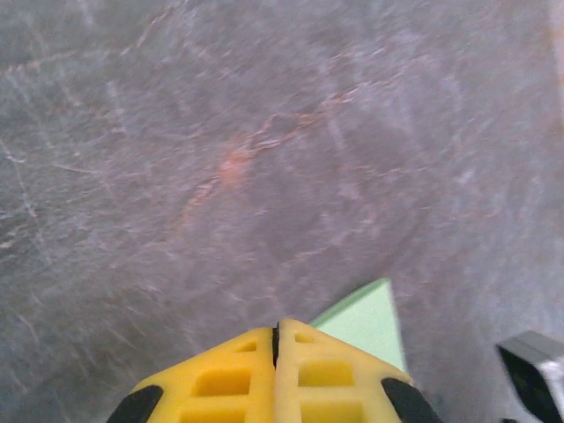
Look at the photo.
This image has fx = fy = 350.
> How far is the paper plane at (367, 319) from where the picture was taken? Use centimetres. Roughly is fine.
About 17 cm
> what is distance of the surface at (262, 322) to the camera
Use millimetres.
About 131 mm
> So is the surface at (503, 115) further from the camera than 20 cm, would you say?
Yep
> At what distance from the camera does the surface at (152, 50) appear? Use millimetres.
About 111 mm
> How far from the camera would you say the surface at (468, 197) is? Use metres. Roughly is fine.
About 0.26 m
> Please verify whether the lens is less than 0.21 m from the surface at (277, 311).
Yep
